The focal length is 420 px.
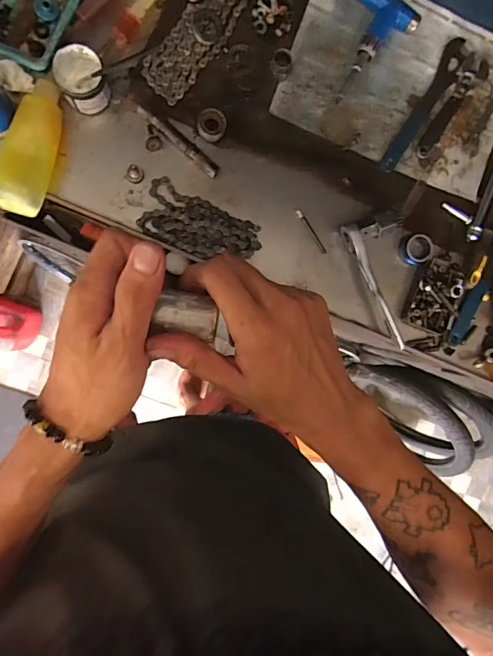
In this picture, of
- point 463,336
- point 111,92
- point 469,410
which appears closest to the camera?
point 111,92

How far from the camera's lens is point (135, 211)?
517 mm

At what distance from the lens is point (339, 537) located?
33.1 cm

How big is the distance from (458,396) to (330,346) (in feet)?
3.190

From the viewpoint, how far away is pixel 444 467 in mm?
1238

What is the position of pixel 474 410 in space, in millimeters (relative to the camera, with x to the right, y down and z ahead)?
(608, 222, 1130)

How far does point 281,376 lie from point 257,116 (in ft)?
1.271

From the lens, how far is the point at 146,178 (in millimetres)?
517

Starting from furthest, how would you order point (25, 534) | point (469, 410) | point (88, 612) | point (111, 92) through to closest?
point (469, 410) → point (111, 92) → point (25, 534) → point (88, 612)

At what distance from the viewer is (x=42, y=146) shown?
18.53 inches

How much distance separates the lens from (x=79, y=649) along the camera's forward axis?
20.6 cm

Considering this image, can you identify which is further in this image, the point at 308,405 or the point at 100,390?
the point at 308,405

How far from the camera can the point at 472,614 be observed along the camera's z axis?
0.313 metres

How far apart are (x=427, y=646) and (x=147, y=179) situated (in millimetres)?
509

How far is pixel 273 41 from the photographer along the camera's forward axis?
0.520m

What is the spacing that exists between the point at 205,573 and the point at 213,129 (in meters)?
0.469

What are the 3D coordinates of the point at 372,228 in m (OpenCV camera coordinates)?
(0.157, -0.125, 0.527)

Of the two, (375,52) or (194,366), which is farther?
(375,52)

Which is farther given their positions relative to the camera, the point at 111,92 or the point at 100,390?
the point at 111,92

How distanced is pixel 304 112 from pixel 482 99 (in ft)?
0.783

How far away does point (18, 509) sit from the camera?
0.258m

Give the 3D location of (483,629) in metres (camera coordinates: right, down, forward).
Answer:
(0.175, 0.223, 0.312)

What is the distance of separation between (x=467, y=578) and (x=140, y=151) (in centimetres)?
53.2
